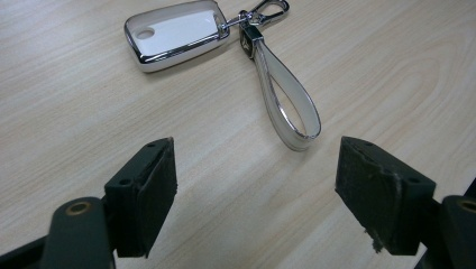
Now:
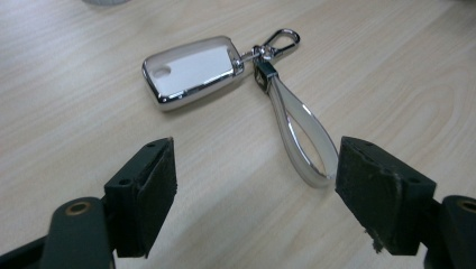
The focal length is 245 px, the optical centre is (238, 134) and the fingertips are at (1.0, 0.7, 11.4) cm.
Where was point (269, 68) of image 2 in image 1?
[255, 32]
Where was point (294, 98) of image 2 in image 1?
[280, 64]
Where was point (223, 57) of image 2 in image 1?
[209, 21]
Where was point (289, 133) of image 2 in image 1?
[272, 100]
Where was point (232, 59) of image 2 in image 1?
[218, 24]
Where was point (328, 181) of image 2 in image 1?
[308, 142]
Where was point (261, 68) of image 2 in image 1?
[246, 33]
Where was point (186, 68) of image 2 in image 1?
[171, 31]
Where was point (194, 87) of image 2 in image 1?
[179, 49]
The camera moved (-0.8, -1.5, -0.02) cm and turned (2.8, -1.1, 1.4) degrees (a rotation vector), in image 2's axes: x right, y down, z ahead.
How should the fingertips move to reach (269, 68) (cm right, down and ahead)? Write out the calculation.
Match in image 1: (255, 32)
Lens distortion: small
Without the rotation = (255, 32) rotated by (-2.8, 1.1, -1.4) degrees = (257, 45)
Parallax in y = 45 - 68 = -23 px
Pixels from centre = 45 - 134 = -89 px
Depth = (focal length · move down - pixels from centre · move ahead) / parallax = (245 · (-1.5) - (-89) · (-0.02)) / (-23) = (-367.5 - 1.78) / (-23) = -369.28 / (-23) = 16.1 cm
Right of the camera = (x - centre x) · depth / focal length = (269 - 238) · 16.1 / 245 = 2.0 cm
Down from the camera = (y - centre y) · depth / focal length = (68 - 134) · 16.1 / 245 = -4.3 cm
Offset = (right, down, depth) - fingertips = (2.0, -4.3, 16.1) - (1.0, 0.7, 11.4) = (1.0, -5.0, 4.7) cm
Between the fingers? no
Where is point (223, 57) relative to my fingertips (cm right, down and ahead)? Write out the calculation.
Match in image 1: (209, 21)
Lens distortion: small
Without the rotation = (209, 21) rotated by (-2.8, 1.1, -1.4) degrees = (212, 36)
Parallax in y = 36 - 57 = -21 px
Pixels from centre = 36 - 134 = -98 px
Depth = (focal length · move down - pixels from centre · move ahead) / parallax = (245 · (-1.5) - (-98) · (-0.02)) / (-21) = (-367.5 - 1.96) / (-21) = -369.46 / (-21) = 17.6 cm
Right of the camera = (x - centre x) · depth / focal length = (223 - 238) · 17.6 / 245 = -1.1 cm
Down from the camera = (y - centre y) · depth / focal length = (57 - 134) · 17.6 / 245 = -5.5 cm
Offset = (right, down, depth) - fingertips = (-1.1, -5.5, 17.6) - (1.0, 0.7, 11.4) = (-2.1, -6.2, 6.2) cm
Between the fingers? no
